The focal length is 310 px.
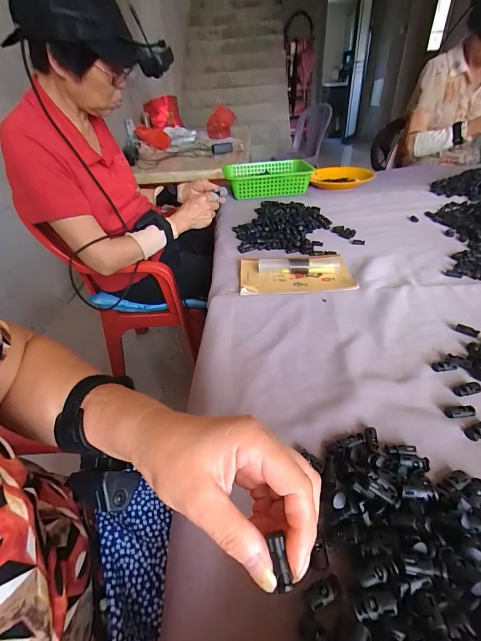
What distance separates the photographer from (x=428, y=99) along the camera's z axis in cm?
107.1

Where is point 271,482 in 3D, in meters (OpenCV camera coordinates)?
(0.018, 0.094, 0.178)

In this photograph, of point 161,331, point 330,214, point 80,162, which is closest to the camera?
point 80,162

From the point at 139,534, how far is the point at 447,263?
2.272 feet

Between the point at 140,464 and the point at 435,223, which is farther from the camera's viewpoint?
the point at 435,223

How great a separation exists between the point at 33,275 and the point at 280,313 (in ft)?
4.112

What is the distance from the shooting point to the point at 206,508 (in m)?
0.174

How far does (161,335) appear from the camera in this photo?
1.364m

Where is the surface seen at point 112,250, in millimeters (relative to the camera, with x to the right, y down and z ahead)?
(-287, -156, 689)

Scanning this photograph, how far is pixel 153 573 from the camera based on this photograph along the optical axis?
32.1 cm

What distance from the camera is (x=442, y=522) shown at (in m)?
0.231

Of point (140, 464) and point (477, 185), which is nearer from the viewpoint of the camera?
point (140, 464)

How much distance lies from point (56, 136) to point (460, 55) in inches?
50.20

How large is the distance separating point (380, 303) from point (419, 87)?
102.2 cm

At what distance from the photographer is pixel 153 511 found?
0.353 meters

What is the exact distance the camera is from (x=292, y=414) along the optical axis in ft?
1.130

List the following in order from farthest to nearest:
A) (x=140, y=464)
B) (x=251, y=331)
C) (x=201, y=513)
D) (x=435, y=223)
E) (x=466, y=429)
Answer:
(x=435, y=223) > (x=251, y=331) > (x=466, y=429) > (x=140, y=464) > (x=201, y=513)

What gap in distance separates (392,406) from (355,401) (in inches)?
1.57

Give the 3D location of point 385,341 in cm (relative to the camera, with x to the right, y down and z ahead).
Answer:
(20.1, 2.8, 42.6)

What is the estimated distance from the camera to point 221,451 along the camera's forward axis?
0.187m

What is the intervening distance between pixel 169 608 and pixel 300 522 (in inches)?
5.58

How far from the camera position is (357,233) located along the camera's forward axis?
30.15 inches

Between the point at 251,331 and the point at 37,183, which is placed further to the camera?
the point at 37,183
